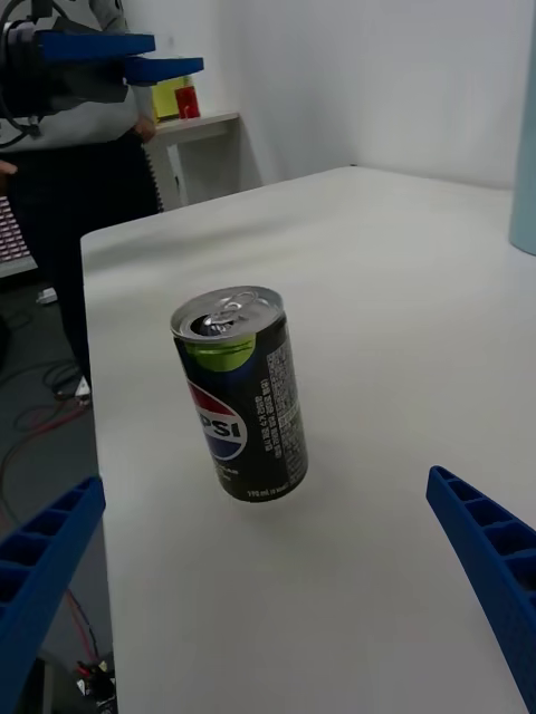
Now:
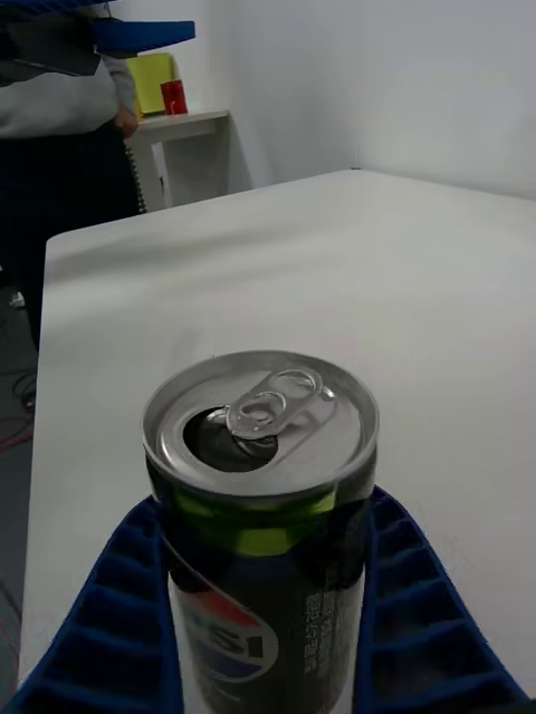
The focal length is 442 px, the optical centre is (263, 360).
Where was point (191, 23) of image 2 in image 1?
[200, 59]
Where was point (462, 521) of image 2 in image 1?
[387, 407]
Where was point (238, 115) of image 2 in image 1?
[247, 116]
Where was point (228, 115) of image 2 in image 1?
[238, 117]
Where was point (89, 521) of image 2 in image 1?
[140, 419]
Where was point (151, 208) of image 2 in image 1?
[168, 206]
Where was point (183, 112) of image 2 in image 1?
[196, 116]
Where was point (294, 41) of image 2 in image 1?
[296, 50]
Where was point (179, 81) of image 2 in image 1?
[191, 87]
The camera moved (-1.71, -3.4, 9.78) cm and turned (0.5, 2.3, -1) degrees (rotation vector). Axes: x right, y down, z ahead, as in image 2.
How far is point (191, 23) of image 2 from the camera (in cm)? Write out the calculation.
In image 1: (200, 59)
Lens distortion: too large to triangulate
Depth ≈ 37.5 cm
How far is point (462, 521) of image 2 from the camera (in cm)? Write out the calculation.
In image 1: (387, 407)
Lens distortion: small
Without the rotation = (387, 407) rotated by (-0.5, -2.3, 1) degrees = (367, 412)
Parallax in y = 412 − 521 = -109 px
Pixels from centre = 412 − 360 = 52 px
Depth = (focal length × move down − pixels from centre × move ahead) ÷ parallax = (442 × (-3.4) − 52 × 9.78) ÷ (-109) = (-1502.8 − 508.56) ÷ (-109) = -2011.36 ÷ (-109) = 18.5 cm
